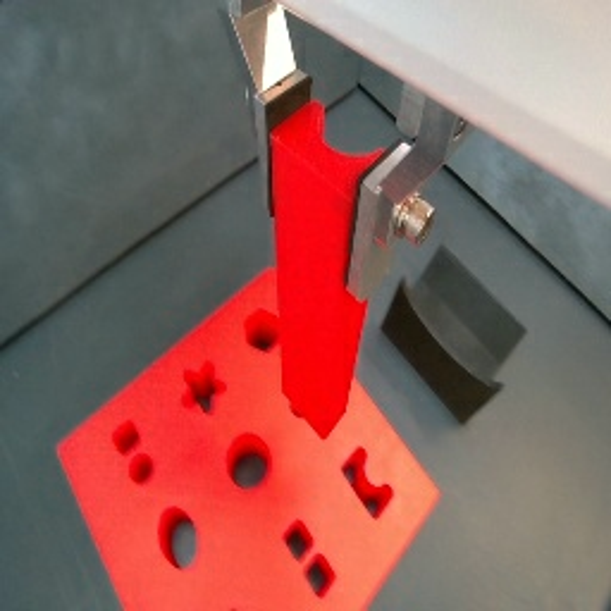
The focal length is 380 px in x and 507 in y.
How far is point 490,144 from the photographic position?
505 mm

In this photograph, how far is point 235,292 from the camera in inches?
16.93

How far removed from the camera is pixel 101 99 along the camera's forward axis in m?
0.396

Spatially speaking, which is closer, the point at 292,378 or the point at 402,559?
the point at 292,378

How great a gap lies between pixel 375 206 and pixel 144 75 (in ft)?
1.333

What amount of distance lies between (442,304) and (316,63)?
0.314 metres

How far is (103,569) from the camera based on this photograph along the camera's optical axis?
0.308 metres

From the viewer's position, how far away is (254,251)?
45.7cm

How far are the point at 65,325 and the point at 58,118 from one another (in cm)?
16.0

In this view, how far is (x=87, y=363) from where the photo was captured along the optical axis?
378 mm

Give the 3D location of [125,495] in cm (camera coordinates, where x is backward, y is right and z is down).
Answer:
(-28.8, -13.4, 10.9)

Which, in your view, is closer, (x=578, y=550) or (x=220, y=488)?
(x=220, y=488)

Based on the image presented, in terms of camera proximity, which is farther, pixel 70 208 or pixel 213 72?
pixel 213 72

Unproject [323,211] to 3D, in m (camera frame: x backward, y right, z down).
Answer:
(-0.127, 0.009, -0.025)

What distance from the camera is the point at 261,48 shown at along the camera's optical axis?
0.397 feet

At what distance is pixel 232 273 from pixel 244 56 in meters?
0.328

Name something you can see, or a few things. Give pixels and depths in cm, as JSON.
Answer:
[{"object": "red board", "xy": [168, 430], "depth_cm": 31.1}]

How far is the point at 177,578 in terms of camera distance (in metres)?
0.269
